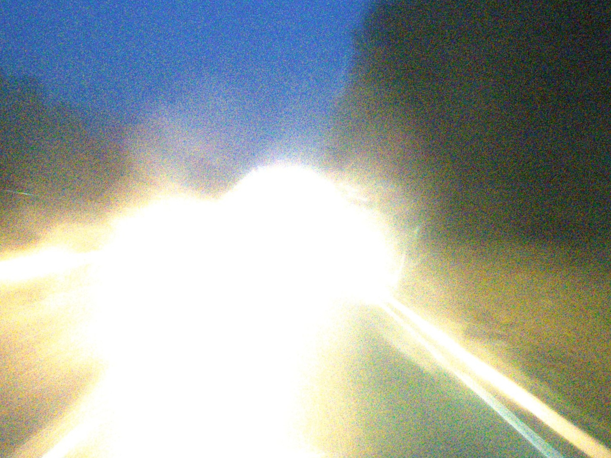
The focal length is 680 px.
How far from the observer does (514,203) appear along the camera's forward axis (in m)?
19.3

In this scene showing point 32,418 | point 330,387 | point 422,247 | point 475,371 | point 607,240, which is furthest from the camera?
point 422,247

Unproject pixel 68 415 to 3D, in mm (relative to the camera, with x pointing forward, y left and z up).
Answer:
(5755, 1978, -1487)

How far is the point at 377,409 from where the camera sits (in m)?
6.00

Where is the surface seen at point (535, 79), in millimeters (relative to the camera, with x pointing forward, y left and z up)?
(20077, -6803, 4217)

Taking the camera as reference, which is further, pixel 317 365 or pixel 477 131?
pixel 477 131

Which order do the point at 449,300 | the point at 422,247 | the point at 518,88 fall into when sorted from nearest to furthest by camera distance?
the point at 449,300 < the point at 518,88 < the point at 422,247

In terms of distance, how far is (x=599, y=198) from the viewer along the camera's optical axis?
13.9m

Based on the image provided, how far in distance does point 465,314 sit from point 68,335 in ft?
22.3

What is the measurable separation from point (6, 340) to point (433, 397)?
5754mm

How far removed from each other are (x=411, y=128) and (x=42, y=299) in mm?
24341

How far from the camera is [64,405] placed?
19.5ft

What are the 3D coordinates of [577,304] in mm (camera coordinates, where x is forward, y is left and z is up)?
(10428, -4189, -1113)

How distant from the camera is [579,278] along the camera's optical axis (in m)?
11.8

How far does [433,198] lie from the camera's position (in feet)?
107

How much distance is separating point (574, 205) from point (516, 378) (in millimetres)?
9086

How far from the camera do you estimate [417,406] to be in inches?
243

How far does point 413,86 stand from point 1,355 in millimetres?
28236

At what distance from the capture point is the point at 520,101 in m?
20.1

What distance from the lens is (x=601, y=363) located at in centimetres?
756

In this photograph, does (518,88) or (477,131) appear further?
(477,131)

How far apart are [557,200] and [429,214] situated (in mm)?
15482

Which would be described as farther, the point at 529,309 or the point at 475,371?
the point at 529,309
